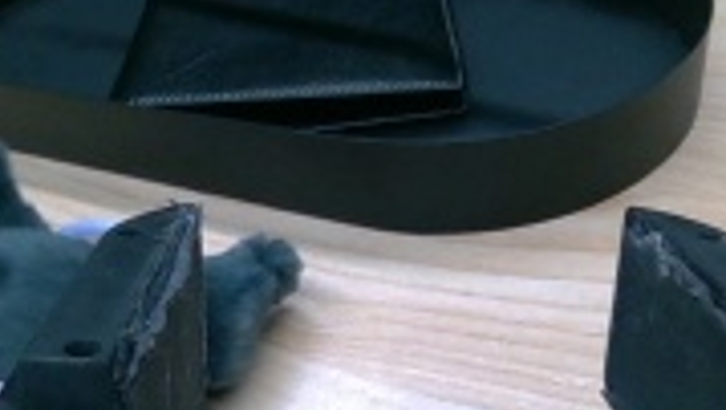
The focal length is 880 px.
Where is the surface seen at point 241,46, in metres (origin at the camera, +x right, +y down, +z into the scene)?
(-0.040, -0.052, 0.292)

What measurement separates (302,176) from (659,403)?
15.8 cm

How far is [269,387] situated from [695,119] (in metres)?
0.15

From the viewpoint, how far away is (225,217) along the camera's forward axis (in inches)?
10.06

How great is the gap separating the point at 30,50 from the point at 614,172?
23.9 centimetres

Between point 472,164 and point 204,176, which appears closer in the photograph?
point 472,164

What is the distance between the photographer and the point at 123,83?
0.930ft

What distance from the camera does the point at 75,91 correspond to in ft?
1.06

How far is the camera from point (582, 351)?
0.20 metres

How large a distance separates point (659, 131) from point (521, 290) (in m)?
0.06

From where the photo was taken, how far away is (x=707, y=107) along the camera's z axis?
268mm

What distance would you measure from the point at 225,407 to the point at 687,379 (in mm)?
132

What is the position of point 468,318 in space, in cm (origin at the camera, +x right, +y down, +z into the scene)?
(2.5, 2.7, 21.2)

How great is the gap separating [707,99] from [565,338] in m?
0.11

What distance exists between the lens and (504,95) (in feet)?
0.93

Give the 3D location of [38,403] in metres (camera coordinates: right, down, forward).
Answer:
(-0.026, 0.016, 0.070)

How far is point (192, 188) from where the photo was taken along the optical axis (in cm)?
26.6

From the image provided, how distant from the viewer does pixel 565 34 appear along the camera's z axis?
1.010ft

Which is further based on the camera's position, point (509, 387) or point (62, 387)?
point (509, 387)

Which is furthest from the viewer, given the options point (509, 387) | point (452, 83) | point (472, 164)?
point (452, 83)

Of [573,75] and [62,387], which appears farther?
[573,75]

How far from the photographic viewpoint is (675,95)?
0.24m

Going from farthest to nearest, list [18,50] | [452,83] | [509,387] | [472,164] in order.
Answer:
[18,50] > [452,83] > [472,164] > [509,387]
